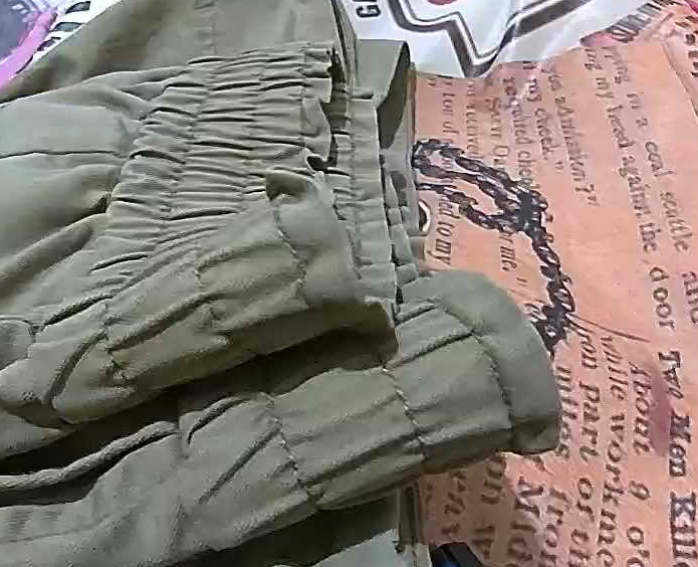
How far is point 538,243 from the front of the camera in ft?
0.702

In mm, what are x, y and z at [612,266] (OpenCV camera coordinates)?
(92, -9, 202)

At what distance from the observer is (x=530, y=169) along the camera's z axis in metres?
0.251

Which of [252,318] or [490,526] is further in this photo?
[490,526]

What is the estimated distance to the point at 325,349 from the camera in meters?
0.095

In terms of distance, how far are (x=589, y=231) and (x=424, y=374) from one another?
5.97 inches

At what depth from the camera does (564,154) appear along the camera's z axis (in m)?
0.247

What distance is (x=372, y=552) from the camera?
9.0cm

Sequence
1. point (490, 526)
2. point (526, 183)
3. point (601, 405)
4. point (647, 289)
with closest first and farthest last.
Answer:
point (490, 526), point (601, 405), point (647, 289), point (526, 183)

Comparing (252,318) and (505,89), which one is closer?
(252,318)

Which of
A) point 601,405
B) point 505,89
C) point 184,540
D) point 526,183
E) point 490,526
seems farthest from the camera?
point 505,89

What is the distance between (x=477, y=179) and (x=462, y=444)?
6.91 inches

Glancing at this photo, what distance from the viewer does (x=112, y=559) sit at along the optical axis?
78 millimetres

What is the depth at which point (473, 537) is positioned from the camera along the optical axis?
0.124m

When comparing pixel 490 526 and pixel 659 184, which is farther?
pixel 659 184

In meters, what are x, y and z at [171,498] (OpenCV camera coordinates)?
(-0.025, 0.031, 0.082)

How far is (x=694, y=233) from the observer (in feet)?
0.631

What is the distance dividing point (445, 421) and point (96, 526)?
53 millimetres

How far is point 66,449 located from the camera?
0.289ft

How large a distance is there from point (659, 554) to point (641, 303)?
0.280ft

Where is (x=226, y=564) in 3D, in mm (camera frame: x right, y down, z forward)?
(-19, 45, 92)

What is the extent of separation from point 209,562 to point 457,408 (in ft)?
0.154
